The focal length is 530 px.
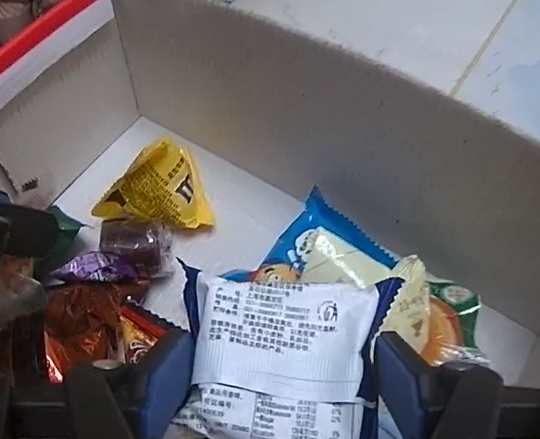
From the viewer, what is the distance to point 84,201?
30.4cm

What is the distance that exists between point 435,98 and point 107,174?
202 mm

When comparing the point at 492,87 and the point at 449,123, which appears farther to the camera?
the point at 492,87

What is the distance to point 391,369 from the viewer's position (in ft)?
0.39

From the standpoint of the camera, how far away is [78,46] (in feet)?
0.85

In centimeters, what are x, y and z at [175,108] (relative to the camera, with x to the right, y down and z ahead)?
(-5.6, -6.5, 30.7)

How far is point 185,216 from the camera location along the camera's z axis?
0.28 metres

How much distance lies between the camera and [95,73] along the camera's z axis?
28.4cm

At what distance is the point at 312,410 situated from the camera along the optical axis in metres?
0.14

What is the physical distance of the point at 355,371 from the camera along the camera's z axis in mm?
141

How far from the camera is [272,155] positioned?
0.927 ft

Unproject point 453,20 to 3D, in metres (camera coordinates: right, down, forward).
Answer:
(0.146, -0.159, 0.390)

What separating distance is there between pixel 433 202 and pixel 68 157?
0.20 metres

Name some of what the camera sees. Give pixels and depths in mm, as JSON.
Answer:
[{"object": "dark purple sweet", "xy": [134, 240], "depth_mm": 254}, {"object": "yellow triangular packet", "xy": [159, 188], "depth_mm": 270}, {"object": "white snack packet", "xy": [282, 340], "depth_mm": 147}]

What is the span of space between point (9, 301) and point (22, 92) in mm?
106

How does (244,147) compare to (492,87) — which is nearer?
(244,147)

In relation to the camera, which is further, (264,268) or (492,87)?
(492,87)

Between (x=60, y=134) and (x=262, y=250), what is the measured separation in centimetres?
13.0
